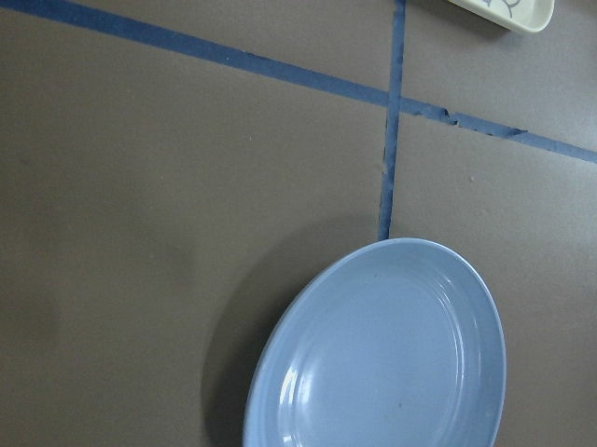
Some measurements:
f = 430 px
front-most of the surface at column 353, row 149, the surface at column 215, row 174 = surface at column 215, row 174
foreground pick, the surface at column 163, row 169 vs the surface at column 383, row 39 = surface at column 163, row 169
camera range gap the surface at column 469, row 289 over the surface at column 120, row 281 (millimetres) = 93
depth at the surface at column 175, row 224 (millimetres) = 214
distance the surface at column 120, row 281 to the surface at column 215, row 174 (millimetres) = 70
